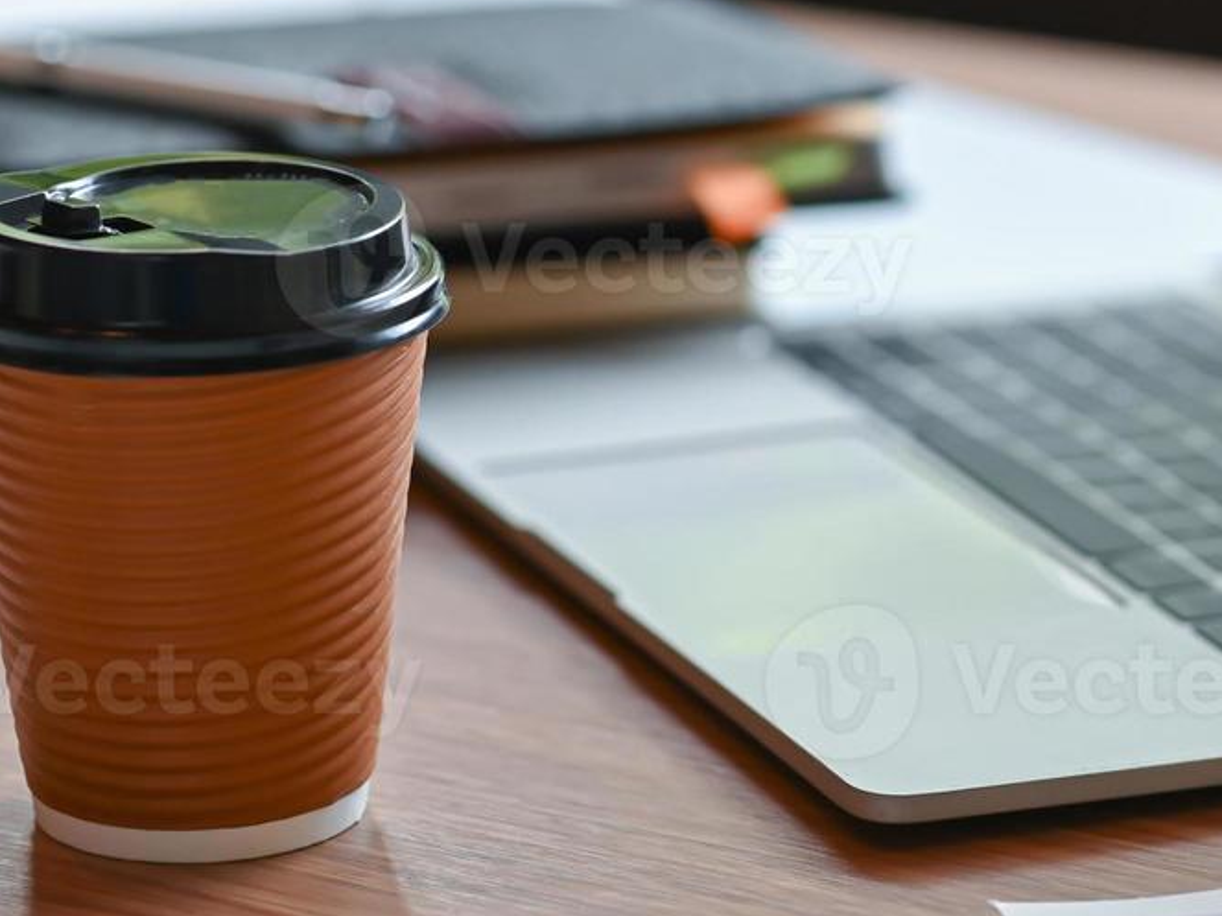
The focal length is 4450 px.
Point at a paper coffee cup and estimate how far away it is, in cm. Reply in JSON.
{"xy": [192, 487], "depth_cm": 71.7}
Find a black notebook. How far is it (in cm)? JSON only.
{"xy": [498, 104], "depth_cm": 101.5}
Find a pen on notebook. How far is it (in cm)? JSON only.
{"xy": [137, 76], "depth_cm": 99.5}
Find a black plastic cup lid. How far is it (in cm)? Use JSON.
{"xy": [183, 268], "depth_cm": 70.5}
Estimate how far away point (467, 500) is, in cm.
90.3
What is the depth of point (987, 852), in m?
0.759
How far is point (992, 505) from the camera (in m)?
0.897
